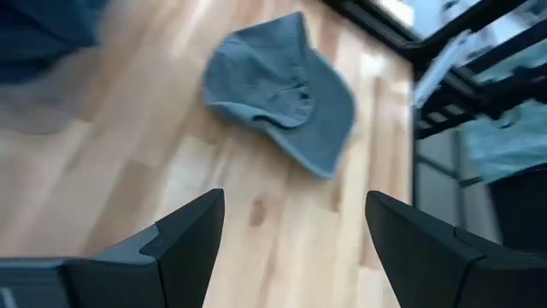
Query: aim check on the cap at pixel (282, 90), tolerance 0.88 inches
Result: Yes.
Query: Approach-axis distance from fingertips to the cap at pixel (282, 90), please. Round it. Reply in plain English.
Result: Approximately 12 inches.
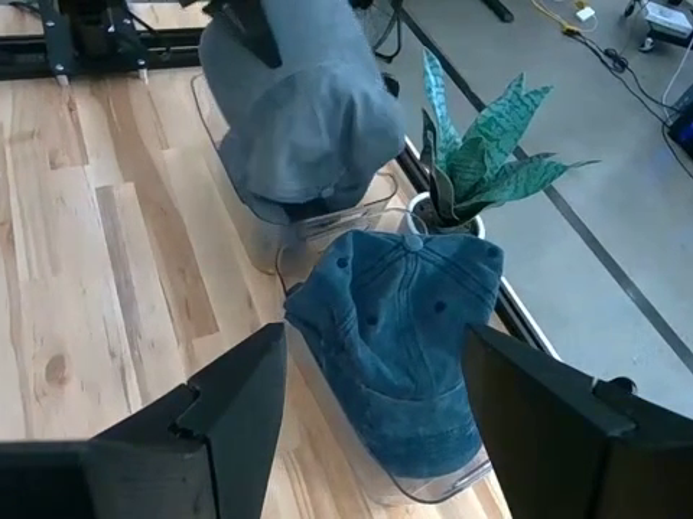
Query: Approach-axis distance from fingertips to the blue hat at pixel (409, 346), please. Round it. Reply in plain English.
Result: Approximately 10 inches.
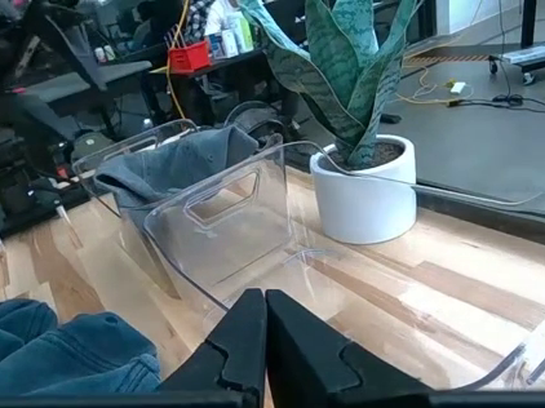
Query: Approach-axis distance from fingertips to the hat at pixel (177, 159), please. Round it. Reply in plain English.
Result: Approximately 15 inches.
